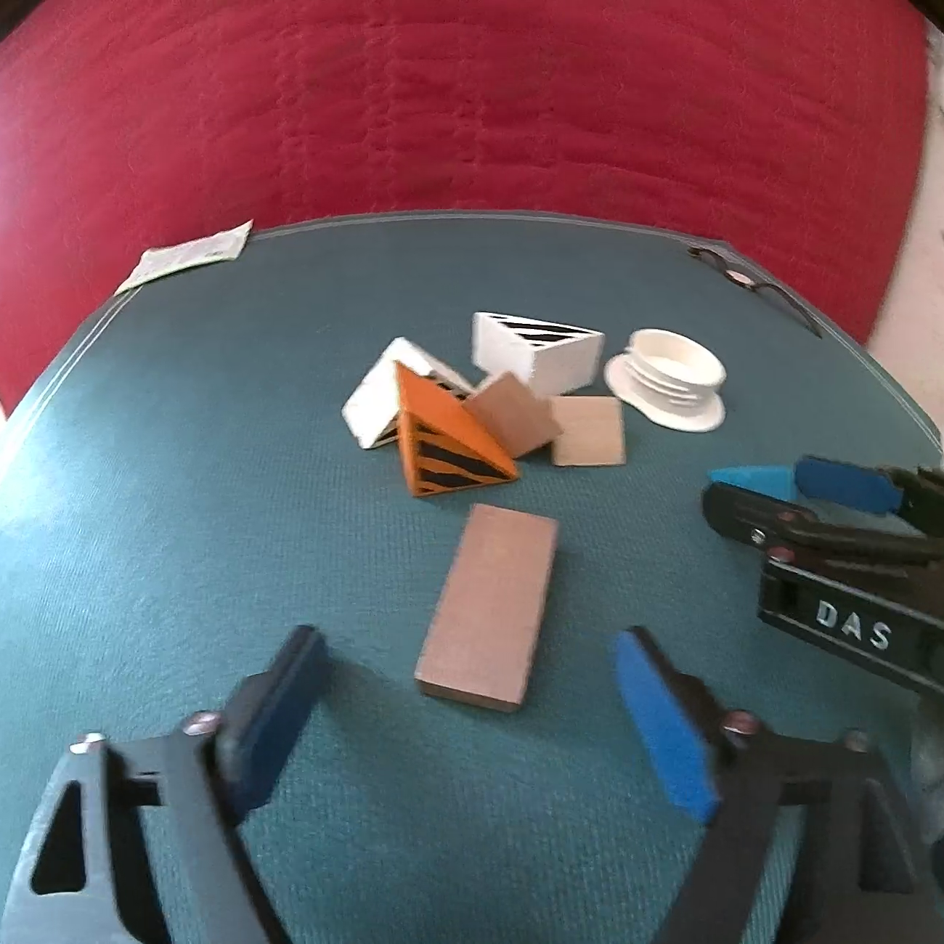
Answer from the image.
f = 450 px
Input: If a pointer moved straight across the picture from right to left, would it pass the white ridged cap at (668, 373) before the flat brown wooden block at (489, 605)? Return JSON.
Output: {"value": "yes"}
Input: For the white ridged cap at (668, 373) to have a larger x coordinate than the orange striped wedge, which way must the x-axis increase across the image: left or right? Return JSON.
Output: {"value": "right"}
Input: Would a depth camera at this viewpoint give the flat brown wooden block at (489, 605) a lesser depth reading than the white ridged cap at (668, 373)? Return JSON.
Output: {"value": "yes"}
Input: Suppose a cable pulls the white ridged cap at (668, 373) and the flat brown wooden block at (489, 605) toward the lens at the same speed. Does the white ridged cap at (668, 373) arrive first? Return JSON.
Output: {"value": "no"}
